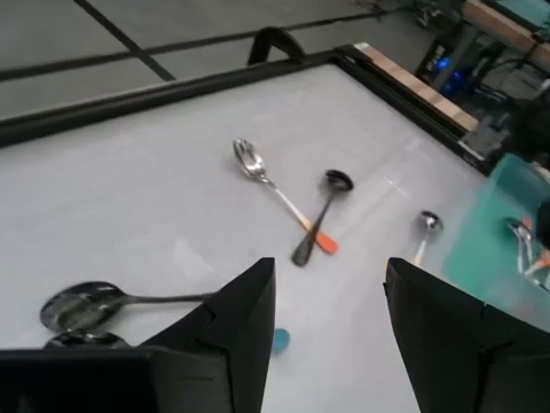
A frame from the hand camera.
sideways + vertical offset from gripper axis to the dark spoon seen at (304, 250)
4 mm to the left; 113 mm down.
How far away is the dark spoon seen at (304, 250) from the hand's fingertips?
Roughly 270 mm.
